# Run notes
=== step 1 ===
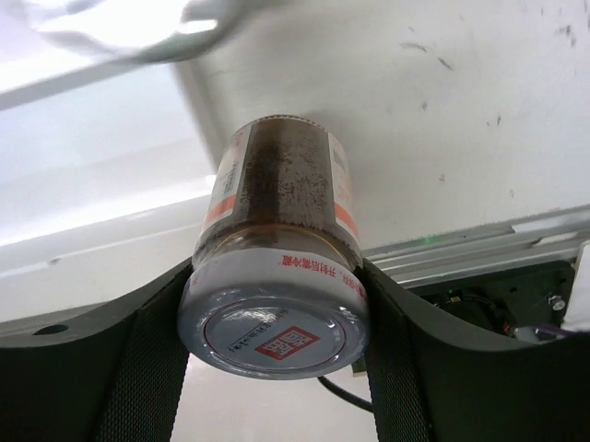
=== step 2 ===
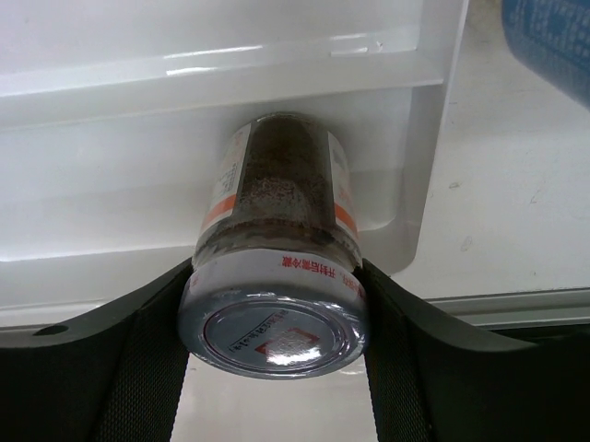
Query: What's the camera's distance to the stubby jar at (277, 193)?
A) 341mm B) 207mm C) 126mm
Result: C)
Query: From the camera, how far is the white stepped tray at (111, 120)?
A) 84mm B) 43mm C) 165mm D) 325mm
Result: C)
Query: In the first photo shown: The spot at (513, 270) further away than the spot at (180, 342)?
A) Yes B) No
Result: A)
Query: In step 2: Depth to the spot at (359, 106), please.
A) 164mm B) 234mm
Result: A)
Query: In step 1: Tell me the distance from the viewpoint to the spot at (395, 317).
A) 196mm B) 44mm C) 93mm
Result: C)
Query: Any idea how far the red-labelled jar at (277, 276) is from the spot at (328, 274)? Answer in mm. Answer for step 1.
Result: 15mm
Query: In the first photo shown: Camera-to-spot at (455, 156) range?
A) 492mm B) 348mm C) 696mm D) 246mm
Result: D)
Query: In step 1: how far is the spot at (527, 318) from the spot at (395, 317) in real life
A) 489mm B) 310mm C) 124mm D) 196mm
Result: B)
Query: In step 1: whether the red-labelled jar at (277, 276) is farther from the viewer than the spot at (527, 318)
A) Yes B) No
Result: B)
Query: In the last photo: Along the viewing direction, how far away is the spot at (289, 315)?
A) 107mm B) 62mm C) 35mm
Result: A)
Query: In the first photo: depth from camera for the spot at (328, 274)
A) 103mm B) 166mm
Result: A)
